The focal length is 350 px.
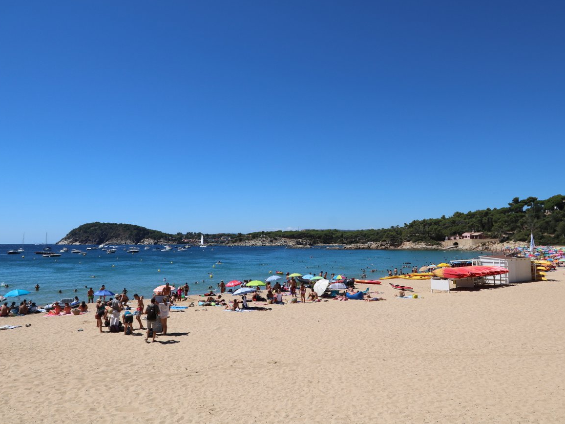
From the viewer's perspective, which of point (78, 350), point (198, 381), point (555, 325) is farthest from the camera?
point (555, 325)

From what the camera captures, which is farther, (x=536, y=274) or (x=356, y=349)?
(x=536, y=274)

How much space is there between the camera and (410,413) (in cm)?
648

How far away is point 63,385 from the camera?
7.78 m

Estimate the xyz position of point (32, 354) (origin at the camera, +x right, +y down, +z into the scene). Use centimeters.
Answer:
(-724, 414, 1017)

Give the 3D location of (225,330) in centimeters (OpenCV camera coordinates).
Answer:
(-214, 450, 1332)

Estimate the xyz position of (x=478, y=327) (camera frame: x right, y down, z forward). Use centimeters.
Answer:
(721, 428, 1314)

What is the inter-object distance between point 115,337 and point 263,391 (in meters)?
7.19

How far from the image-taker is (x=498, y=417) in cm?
632

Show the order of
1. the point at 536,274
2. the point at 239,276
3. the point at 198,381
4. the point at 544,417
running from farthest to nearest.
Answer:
the point at 239,276
the point at 536,274
the point at 198,381
the point at 544,417

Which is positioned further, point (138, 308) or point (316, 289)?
point (316, 289)

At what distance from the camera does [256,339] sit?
1193 cm

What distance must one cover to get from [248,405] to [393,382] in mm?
3341

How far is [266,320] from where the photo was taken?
50.5 feet

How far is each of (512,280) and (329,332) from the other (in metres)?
21.6

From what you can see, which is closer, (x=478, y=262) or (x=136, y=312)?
(x=136, y=312)

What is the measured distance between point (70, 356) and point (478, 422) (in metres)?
10.2

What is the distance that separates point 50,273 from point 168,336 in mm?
42782

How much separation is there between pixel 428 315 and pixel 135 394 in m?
12.7

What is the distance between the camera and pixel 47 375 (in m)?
8.37

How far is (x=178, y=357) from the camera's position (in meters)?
9.87

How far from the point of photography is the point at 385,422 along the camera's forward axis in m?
6.18

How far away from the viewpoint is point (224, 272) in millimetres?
46745
